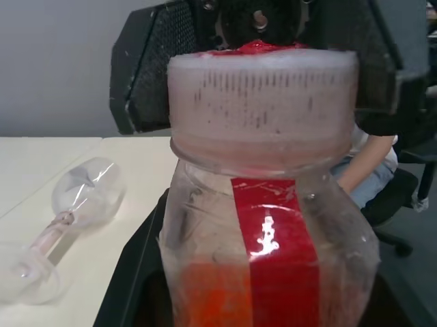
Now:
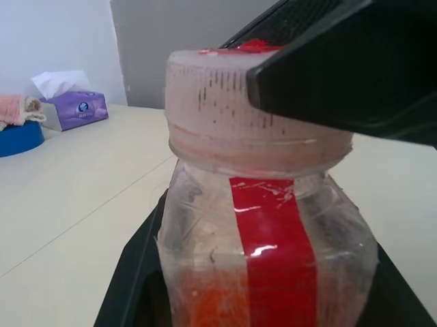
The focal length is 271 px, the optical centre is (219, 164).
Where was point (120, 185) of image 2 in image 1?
out of view
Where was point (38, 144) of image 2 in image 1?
out of view
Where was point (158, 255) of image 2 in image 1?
on the gripper
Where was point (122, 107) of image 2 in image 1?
out of view
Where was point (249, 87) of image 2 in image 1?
moved
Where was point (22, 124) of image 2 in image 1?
out of view
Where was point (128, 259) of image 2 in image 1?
on the gripper
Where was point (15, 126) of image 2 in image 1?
out of view
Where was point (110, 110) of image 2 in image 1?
out of view
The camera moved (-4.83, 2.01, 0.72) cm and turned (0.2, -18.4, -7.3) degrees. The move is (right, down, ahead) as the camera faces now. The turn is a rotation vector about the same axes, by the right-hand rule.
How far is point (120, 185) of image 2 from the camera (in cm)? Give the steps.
In image 1: out of view, so can't triangulate
Depth by eye ~ 36.2 cm
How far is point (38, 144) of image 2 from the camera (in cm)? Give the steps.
In image 1: out of view, so can't triangulate
Depth by eye ~ 51.4 cm
